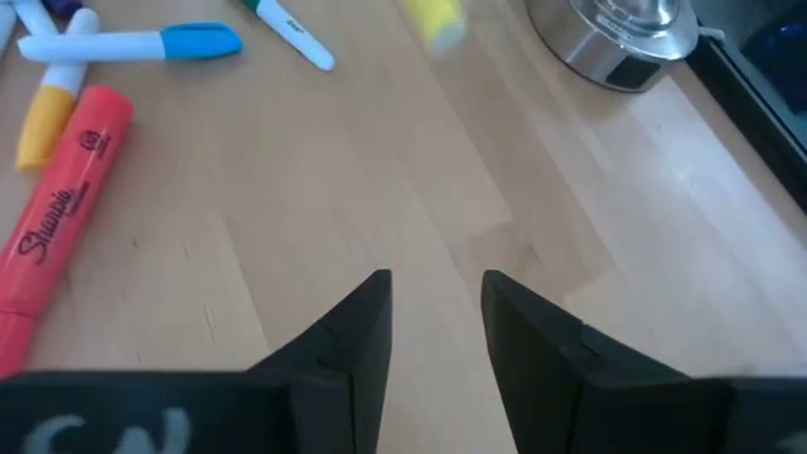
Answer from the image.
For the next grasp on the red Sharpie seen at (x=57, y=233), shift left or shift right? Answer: Left
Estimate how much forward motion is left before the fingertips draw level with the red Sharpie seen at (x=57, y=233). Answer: 3.8 cm
